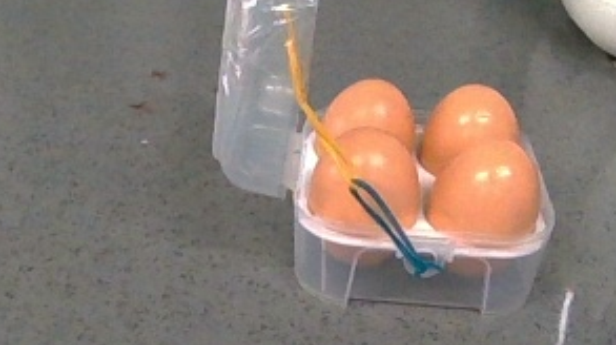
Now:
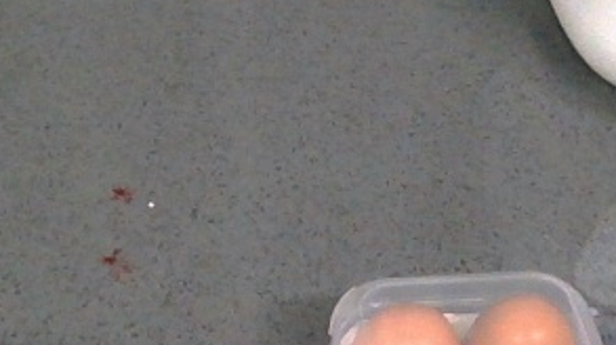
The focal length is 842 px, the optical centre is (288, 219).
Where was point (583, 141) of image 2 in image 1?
[576, 85]
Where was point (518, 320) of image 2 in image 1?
[467, 103]
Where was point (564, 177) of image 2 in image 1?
[553, 103]
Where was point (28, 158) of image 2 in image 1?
[88, 52]
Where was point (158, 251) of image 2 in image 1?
[181, 107]
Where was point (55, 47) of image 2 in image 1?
out of view
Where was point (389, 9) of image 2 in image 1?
[420, 3]
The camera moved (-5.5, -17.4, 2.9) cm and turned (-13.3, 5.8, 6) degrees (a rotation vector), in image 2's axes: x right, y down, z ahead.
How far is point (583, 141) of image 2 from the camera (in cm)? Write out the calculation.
Match in image 1: (576, 85)
Lens distortion: small
With the camera's turn undone = (576, 85) rotated by (13.3, -5.8, -6) degrees = (474, -147)
Disparity in y = -147 - 141 = -288 px
Pixels from centre = -147 - 219 = -366 px
Depth = (focal length * move down - pixels from centre * move ahead) / disparity = (842 * (-17.4) - (-366) * 2.9) / (-288) = (-14650.8 - (-1061.4)) / (-288) = -13589.4 / (-288) = 47.2 cm
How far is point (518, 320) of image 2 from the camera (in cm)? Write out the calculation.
Match in image 1: (467, 103)
Lens distortion: small
With the camera's turn undone = (467, 103) rotated by (13.3, -5.8, -6) degrees = (364, -118)
Disparity in y = -118 - 320 = -438 px
Pixels from centre = -118 - 219 = -337 px
Depth = (focal length * move down - pixels from centre * move ahead) / disparity = (842 * (-17.4) - (-337) * 2.9) / (-438) = (-14650.8 - (-977.3)) / (-438) = -13673.5 / (-438) = 31.2 cm
